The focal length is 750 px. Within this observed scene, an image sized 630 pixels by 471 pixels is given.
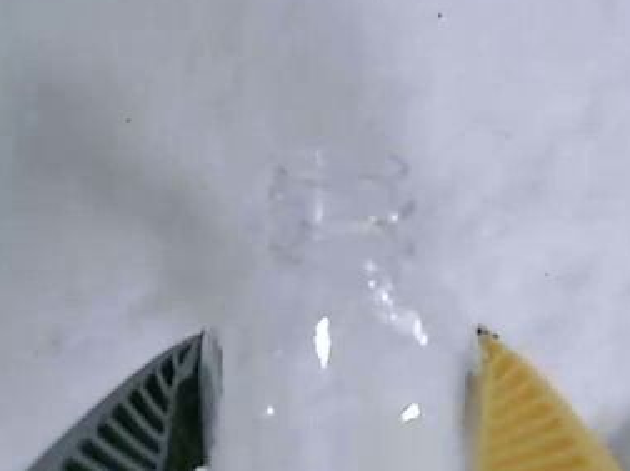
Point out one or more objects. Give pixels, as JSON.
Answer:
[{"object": "clear bottle", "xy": [340, 395]}]

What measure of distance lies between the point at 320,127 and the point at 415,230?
2.9cm

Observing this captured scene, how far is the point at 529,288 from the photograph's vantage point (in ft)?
0.54

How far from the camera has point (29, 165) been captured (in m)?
0.14

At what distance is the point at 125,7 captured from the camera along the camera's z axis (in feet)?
0.47

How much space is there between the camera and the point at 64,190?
14.2 cm

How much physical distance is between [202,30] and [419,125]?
48 mm

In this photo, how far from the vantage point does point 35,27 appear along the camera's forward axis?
0.14 metres

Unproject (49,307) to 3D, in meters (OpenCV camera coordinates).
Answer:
(-0.050, 0.013, 0.141)

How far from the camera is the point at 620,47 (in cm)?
16.8

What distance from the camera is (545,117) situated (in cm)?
16.4

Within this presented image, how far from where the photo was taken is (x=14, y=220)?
0.459 feet

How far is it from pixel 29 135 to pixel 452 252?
87mm

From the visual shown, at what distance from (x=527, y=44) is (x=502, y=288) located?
0.174 ft

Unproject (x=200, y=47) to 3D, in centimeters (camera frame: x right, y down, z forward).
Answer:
(-2.2, -3.7, 14.7)
